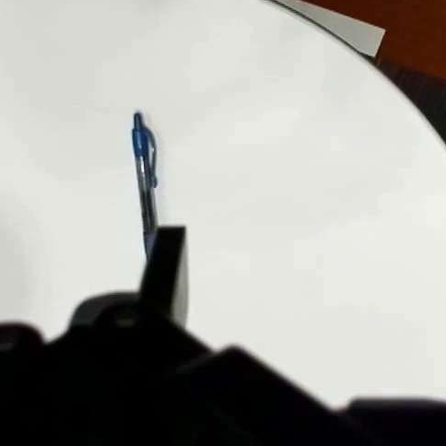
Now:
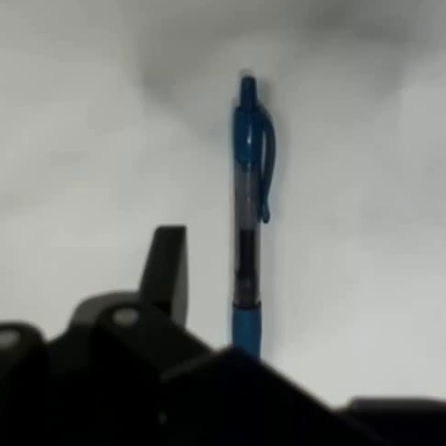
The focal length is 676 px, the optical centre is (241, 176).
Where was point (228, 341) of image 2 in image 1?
[146, 255]
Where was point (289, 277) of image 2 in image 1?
[174, 218]
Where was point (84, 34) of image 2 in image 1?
[55, 96]
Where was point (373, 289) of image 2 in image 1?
[221, 224]
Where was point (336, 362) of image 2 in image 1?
[208, 267]
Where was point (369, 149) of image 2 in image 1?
[205, 147]
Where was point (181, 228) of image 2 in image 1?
on the gripper
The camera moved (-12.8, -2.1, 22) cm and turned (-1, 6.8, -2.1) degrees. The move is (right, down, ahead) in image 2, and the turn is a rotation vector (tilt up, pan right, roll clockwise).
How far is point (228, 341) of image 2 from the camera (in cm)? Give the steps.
Same point in image 1: (146, 255)
Lens distortion: small
Without the rotation = (146, 255) rotated by (1, -6.8, 2.1) degrees = (60, 240)
Disparity in x = 60 - 228 = -168 px
Pixels from centre = 60 - 241 = -181 px
Depth = (focal length · move right - pixels from centre · move ahead) / disparity = (676 · (-12.8) - (-181) · 22) / (-168) = (-8652.8 - (-3982)) / (-168) = -4670.8 / (-168) = 27.8 cm
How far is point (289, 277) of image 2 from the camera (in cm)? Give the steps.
Same point in image 1: (174, 218)
Lens distortion: small
Without the rotation = (174, 218) rotated by (1, -6.8, 2.1) degrees = (90, 203)
Disparity in x = 90 - 289 = -199 px
Pixels from centre = 90 - 241 = -151 px
Depth = (focal length · move right - pixels from centre · move ahead) / disparity = (676 · (-12.8) - (-151) · 22) / (-199) = (-8652.8 - (-3322)) / (-199) = -5330.8 / (-199) = 26.8 cm
